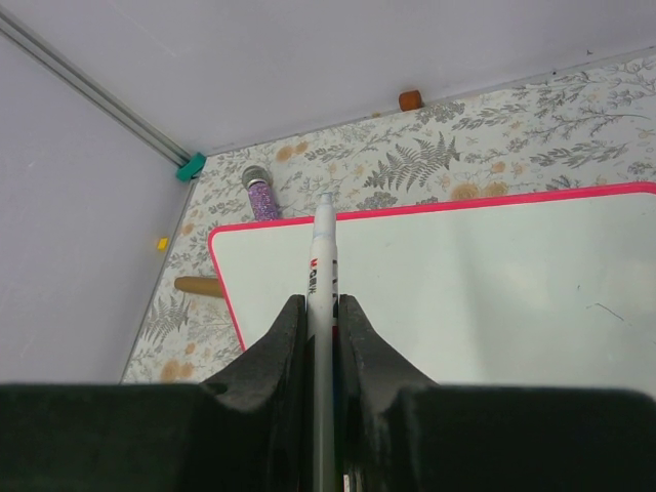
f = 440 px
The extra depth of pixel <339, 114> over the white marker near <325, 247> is 67.1 centimeters.
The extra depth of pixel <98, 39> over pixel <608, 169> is 22.8 centimeters.
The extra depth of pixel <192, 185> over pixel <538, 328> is 67.7 centimeters.
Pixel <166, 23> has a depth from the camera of 69.4 centimeters.
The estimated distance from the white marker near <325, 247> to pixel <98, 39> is 80.2 centimeters.
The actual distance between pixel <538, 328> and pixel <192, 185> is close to 84.5 centimeters.
